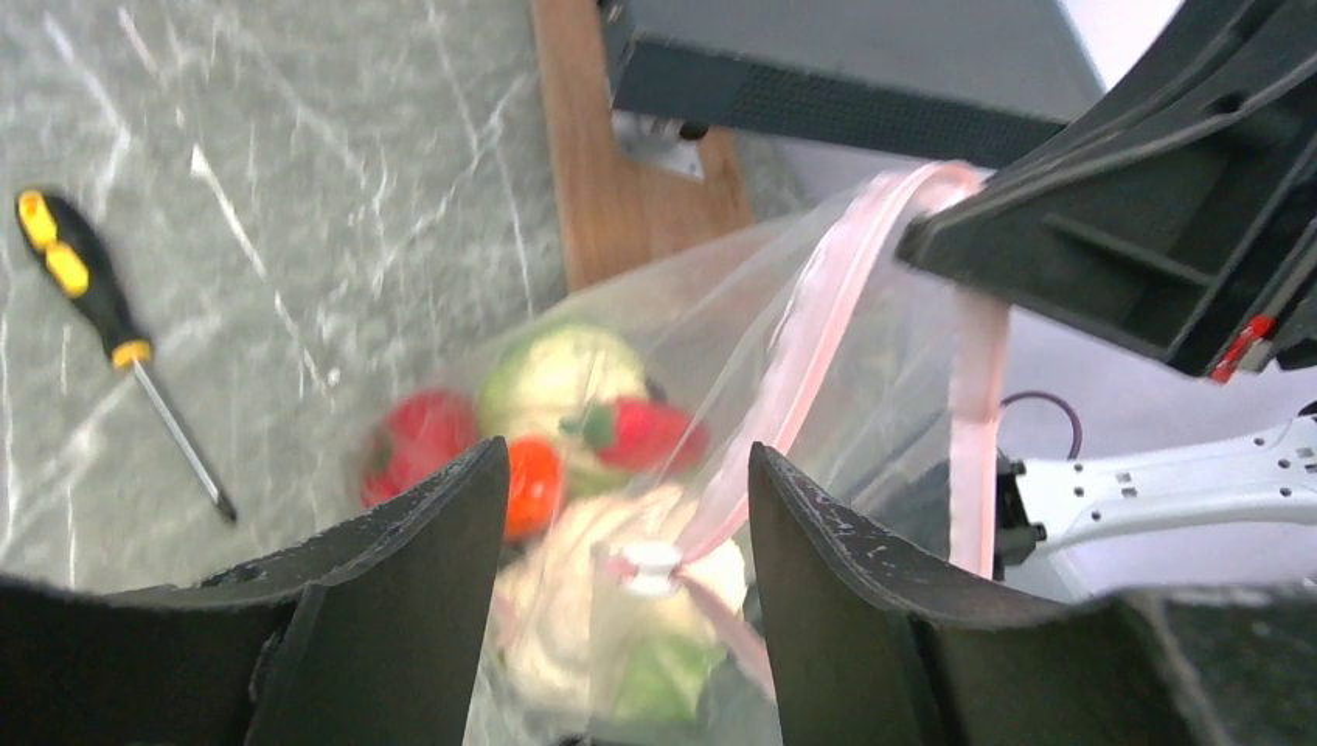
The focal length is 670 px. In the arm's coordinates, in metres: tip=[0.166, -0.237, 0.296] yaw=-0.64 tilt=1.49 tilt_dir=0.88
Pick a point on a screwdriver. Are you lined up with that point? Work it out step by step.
Screwdriver: pixel (66, 244)
Where the gripper would land, going straight down: (356, 660)
Gap right in the picture ~ -0.191 m
Gap up in the picture ~ 0.172 m
Picture right, in the arm's axes = (cos(yaw), sin(yaw)) = (cos(-0.64), sin(-0.64)) = (0.802, -0.597)
Picture up, in the arm's axes = (-sin(yaw), cos(yaw)) = (0.597, 0.802)
Move = gap right * picture right + gap up * picture up = -0.191 * (0.802, -0.597) + 0.172 * (0.597, 0.802) = (-0.050, 0.252) m
New position = tip + move = (0.166, -0.237) + (-0.050, 0.252) = (0.116, 0.015) m
Distance to move = sqrt((-0.050)**2 + 0.252**2) = 0.257 m
Lined up (within 0.02 m)? 0.257 >= 0.02, so no
